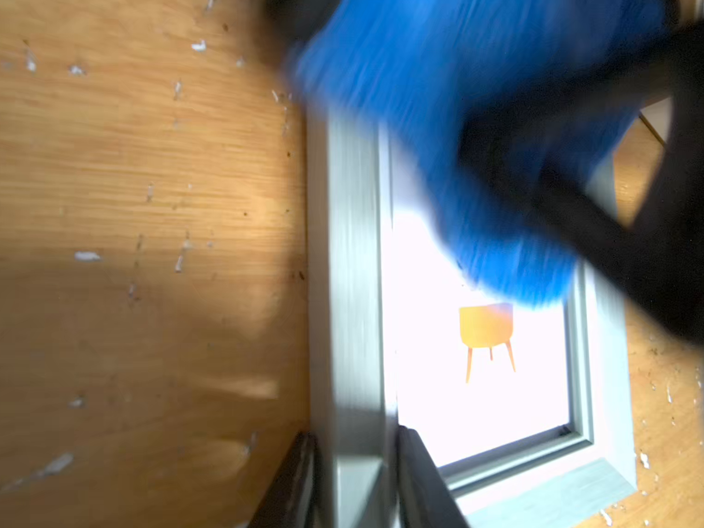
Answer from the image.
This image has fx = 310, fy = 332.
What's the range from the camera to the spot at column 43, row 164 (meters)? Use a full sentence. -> The distance between the camera and the spot at column 43, row 164 comes out to 0.074 meters.
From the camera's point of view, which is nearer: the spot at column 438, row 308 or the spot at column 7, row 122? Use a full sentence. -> Of the spot at column 438, row 308 and the spot at column 7, row 122, nearest the camera position is the spot at column 7, row 122.
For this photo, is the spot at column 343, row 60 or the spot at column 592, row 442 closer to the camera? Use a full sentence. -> Between the spot at column 343, row 60 and the spot at column 592, row 442, the one more in the foreground is the spot at column 343, row 60.
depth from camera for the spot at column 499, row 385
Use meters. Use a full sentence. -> From the viewpoint of this photo, the spot at column 499, row 385 is 0.124 meters away.
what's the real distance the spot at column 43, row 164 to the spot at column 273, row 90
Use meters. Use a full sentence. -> A string stretched from the spot at column 43, row 164 to the spot at column 273, row 90 would measure 0.063 meters.
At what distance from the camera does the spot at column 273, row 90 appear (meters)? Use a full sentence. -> The z-distance from the camera to the spot at column 273, row 90 is 0.098 meters.
